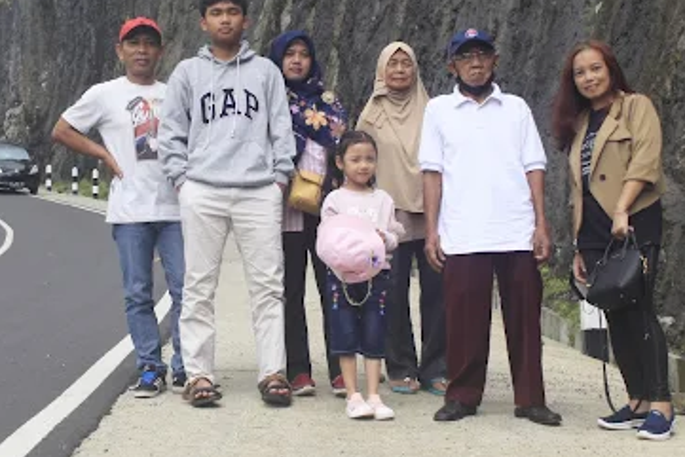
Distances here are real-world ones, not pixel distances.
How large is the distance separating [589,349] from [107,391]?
153 inches

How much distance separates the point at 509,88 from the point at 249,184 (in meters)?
9.25

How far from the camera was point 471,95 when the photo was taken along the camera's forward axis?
251 inches

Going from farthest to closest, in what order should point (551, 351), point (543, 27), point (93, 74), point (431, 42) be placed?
point (93, 74) > point (431, 42) > point (543, 27) > point (551, 351)

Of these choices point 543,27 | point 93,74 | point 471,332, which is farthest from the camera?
point 93,74

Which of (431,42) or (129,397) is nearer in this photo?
(129,397)

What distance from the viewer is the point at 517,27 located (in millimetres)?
15411

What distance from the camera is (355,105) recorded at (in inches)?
886

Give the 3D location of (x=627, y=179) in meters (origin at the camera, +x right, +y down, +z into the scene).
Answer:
(1.31, -0.23, 5.85)

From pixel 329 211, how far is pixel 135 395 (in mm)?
1546

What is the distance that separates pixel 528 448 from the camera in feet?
18.3

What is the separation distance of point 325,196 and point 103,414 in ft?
5.43

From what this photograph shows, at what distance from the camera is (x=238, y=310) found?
11.8 m

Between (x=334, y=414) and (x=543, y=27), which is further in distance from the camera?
(x=543, y=27)

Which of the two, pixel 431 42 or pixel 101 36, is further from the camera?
pixel 101 36

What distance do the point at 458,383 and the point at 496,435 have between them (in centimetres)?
45

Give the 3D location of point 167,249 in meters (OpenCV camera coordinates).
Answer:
(-0.99, 0.12, 7.05)

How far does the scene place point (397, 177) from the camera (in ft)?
22.9

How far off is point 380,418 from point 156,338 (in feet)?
5.02

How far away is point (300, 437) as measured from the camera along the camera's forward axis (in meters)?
5.78

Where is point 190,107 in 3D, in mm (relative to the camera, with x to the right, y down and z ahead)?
(-797, -637, 6502)

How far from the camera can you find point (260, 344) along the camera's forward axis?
6.57 m

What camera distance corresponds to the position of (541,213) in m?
6.23
